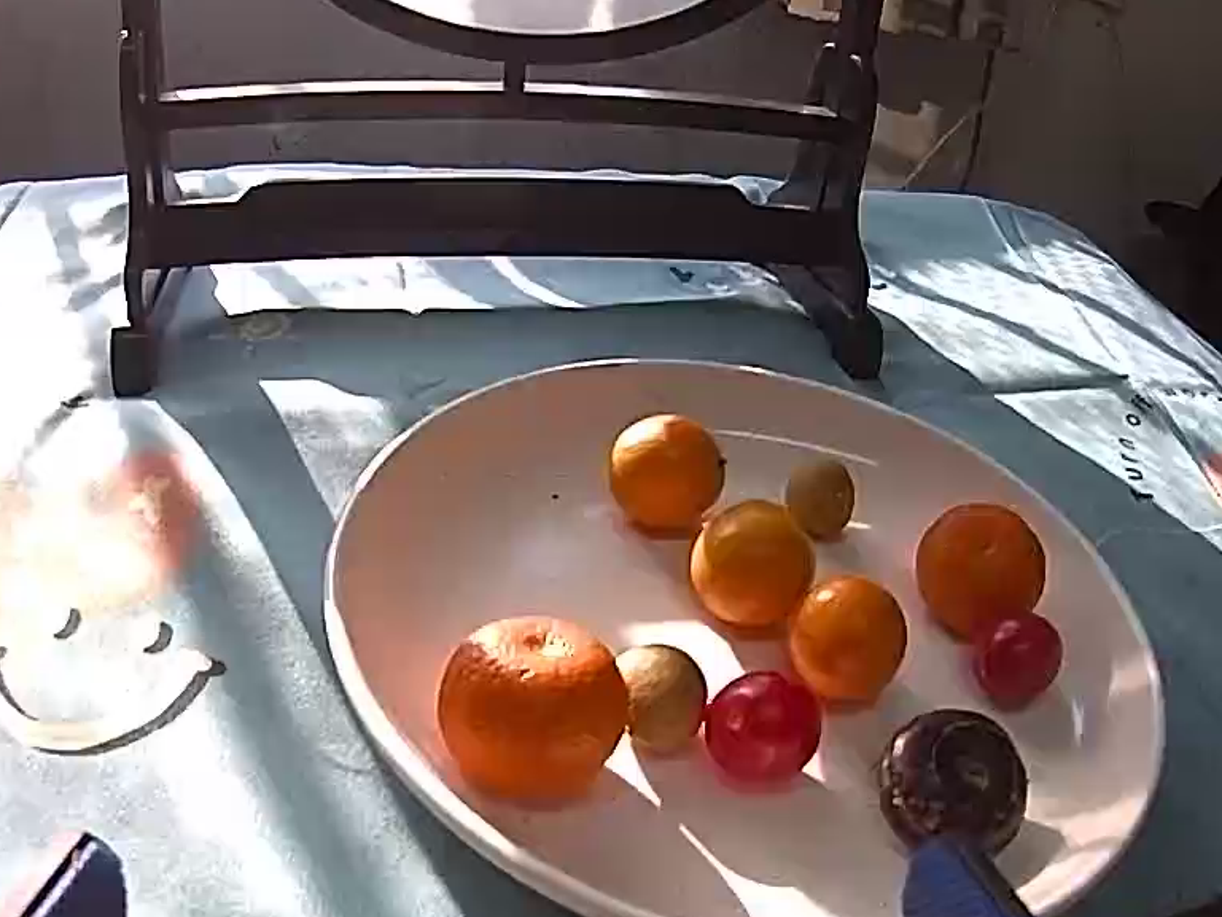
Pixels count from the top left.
If I'm looking into the lens and want the dark round fruit at <949, 768> moved next to the large orange fruit at <532, 694>, do I move it to my left or right? Right.
To shift a zoomed-in viewing window from the large orange fruit at <532, 694> over to the dark round fruit at <949, 768>, would the window move left or right? Right.
